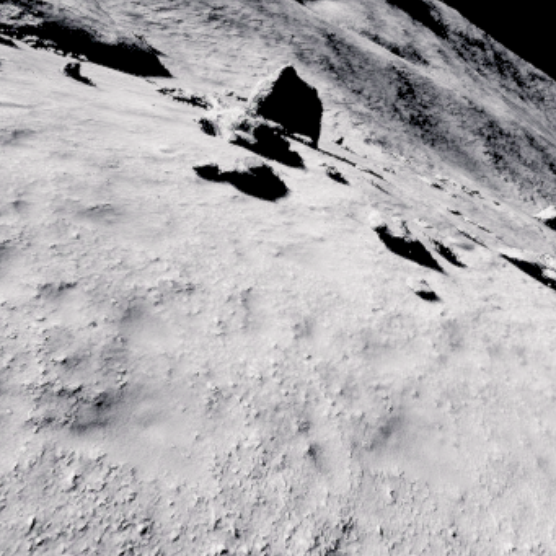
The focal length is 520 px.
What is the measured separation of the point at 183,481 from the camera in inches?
240

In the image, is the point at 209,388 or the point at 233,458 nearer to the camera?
the point at 233,458

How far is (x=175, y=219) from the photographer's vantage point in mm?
10194

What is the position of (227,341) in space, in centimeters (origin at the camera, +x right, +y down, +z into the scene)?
(-83, 94, 816)

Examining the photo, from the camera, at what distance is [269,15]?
69.2 m

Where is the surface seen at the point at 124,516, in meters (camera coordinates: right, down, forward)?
(-1.60, 2.40, 5.44)

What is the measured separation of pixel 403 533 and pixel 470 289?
23.4ft

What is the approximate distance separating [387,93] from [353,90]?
14.6m

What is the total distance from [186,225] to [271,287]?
2.12m

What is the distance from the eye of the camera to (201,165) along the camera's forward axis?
12.2 m

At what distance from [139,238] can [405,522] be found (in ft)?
18.8

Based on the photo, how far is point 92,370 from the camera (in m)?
6.44

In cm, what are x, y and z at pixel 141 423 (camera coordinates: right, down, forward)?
(-168, 172, 632)

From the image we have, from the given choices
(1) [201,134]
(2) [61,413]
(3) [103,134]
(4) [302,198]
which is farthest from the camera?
(1) [201,134]

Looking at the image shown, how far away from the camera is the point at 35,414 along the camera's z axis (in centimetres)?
561

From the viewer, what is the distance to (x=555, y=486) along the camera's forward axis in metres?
9.18

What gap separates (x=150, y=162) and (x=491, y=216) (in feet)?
93.9

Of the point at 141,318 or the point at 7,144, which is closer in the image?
the point at 141,318

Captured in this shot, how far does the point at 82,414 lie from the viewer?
5.94 m

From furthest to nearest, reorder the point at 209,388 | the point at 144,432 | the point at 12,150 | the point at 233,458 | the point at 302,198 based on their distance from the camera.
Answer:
the point at 302,198 > the point at 12,150 > the point at 209,388 > the point at 233,458 > the point at 144,432

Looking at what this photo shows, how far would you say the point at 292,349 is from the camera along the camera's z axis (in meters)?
8.64

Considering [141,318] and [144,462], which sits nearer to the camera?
[144,462]

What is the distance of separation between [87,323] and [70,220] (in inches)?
92.5
